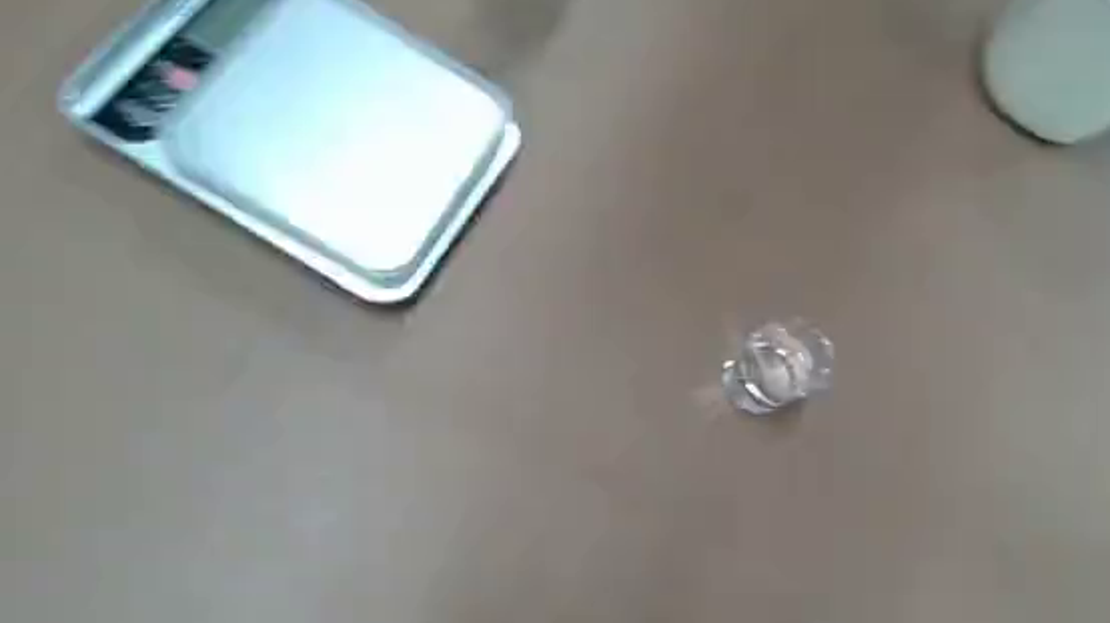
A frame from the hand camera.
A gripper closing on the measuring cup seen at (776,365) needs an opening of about 6 cm.
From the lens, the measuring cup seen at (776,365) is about 49 cm away.
